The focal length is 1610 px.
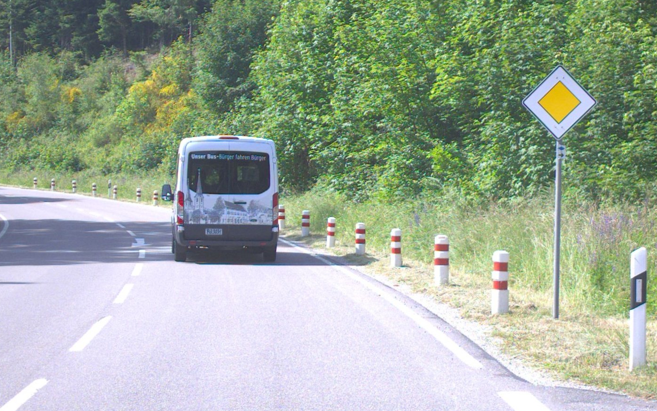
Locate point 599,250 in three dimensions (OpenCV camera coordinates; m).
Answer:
(3.79, 0.62, 22.37)

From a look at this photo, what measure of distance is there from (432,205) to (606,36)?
9640mm

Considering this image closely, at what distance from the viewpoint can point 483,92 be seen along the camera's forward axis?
127ft

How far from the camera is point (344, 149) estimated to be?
5106 centimetres

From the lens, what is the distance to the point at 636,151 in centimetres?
2951

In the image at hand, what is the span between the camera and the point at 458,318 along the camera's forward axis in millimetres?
18147

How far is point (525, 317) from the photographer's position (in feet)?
57.7

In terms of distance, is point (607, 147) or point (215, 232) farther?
point (607, 147)

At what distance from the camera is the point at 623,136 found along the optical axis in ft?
107

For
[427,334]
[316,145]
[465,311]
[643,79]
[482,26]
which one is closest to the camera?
[427,334]

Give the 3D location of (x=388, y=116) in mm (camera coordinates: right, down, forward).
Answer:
(1882, -2803, 50731)

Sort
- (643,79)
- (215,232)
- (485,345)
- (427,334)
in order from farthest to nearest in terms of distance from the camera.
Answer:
(643,79), (215,232), (427,334), (485,345)

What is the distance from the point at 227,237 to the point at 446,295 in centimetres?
911

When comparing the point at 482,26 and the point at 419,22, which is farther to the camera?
the point at 419,22

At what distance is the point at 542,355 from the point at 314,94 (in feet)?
143

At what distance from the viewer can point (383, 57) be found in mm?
48553

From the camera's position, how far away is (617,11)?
116 ft

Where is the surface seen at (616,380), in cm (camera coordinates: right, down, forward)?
(220, 132, 1221)

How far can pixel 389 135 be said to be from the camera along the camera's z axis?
4355cm

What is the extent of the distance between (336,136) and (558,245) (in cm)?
2699

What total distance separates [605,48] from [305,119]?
24.7 meters

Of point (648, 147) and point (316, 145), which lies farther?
point (316, 145)

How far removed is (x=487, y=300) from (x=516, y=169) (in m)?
15.7
